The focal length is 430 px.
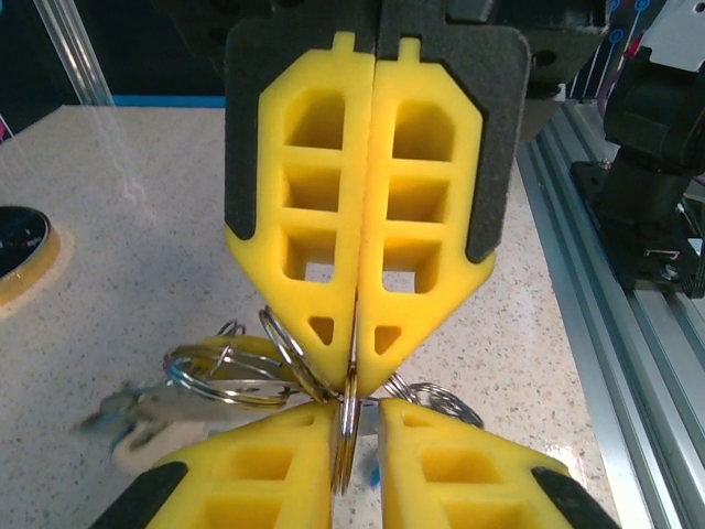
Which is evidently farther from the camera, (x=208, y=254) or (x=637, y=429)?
(x=208, y=254)

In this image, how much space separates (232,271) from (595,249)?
329 millimetres

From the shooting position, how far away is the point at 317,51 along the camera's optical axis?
73 millimetres

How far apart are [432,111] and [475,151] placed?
1.0cm

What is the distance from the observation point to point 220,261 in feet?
1.29

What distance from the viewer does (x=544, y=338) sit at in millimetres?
313

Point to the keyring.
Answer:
[347, 435]

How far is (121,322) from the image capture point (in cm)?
34.2

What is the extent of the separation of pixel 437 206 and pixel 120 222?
45.0 centimetres

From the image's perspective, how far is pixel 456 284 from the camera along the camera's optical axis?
0.257 feet

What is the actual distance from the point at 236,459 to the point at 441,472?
0.112ft

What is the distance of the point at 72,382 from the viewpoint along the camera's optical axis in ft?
0.99

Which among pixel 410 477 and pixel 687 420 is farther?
pixel 687 420

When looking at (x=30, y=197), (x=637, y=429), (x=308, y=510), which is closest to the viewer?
(x=308, y=510)

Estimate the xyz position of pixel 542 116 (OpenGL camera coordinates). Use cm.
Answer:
(5.2, 4.1, -11.7)

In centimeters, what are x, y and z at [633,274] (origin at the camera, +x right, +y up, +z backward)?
(23.1, -0.9, -34.9)

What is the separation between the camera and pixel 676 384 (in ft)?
0.93

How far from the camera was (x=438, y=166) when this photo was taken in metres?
0.07
